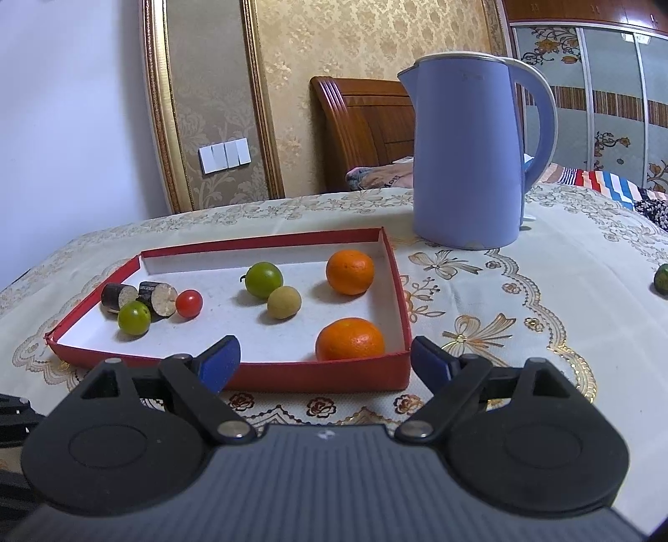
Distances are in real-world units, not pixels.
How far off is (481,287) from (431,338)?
0.088m

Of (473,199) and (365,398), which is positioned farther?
(473,199)

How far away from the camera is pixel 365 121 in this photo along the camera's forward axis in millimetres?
1234

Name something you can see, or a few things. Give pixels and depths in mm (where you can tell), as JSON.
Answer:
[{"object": "tan fruit", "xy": [284, 302], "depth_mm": 251}, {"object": "tall lilac kettle", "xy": [471, 158], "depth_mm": 306}, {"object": "green fruit", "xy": [661, 278]}, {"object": "small red tomato", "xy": [189, 303], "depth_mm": 272}, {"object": "green tomato", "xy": [262, 279], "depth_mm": 279}]

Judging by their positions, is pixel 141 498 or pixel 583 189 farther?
pixel 583 189

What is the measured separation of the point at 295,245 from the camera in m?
0.346

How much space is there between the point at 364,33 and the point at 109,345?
1.601m

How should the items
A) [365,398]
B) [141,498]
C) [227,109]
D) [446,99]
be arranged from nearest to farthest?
[141,498] → [365,398] → [446,99] → [227,109]

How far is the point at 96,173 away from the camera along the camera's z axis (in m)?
0.791

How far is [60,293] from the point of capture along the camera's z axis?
0.374 meters

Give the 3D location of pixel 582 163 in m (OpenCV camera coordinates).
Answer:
(2.706, -1.053, 2.294)

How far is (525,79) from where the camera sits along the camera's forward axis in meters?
0.276

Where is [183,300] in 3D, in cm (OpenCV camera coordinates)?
(-13.2, 3.4, 27.1)

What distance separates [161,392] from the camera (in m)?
0.079

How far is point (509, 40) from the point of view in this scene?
89.29 inches

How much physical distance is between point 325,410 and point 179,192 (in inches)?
36.31

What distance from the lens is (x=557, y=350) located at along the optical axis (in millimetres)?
175

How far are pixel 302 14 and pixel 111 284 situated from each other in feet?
4.288
